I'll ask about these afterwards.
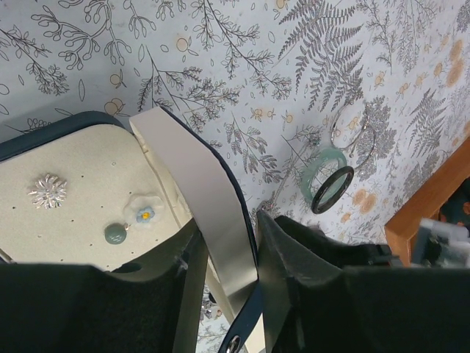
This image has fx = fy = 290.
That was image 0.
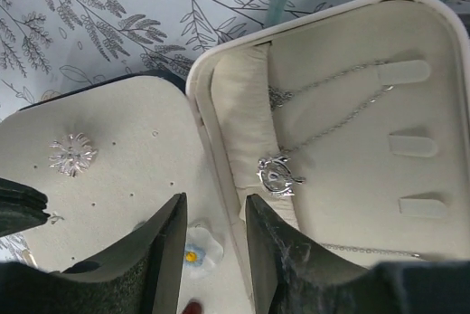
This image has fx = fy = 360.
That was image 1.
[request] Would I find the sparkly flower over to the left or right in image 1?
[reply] Left
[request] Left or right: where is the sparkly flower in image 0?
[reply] Left
